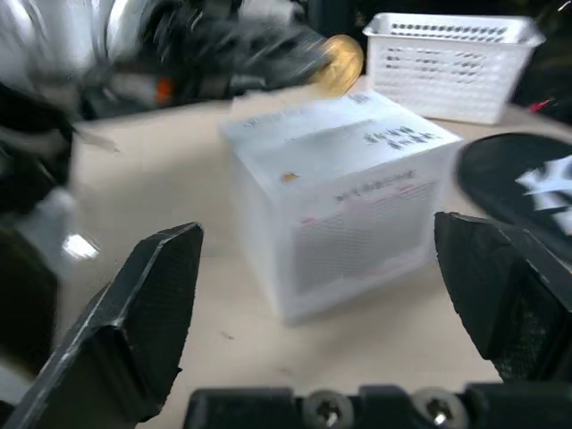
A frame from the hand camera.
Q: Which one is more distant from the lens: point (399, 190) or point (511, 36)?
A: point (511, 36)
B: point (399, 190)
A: A
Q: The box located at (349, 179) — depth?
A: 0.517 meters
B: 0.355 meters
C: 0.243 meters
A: C
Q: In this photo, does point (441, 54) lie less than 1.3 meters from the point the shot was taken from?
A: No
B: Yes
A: B
